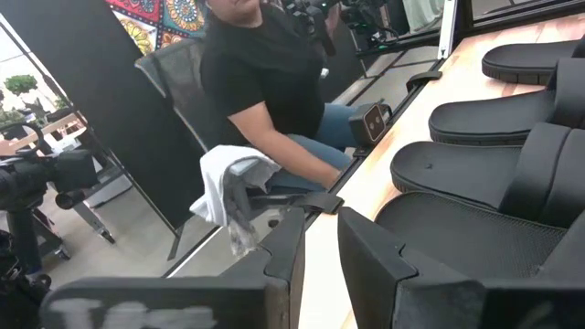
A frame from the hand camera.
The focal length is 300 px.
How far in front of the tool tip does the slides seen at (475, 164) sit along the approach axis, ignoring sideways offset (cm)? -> 16.9 centimeters
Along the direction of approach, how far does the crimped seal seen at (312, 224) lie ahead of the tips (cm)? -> not visible
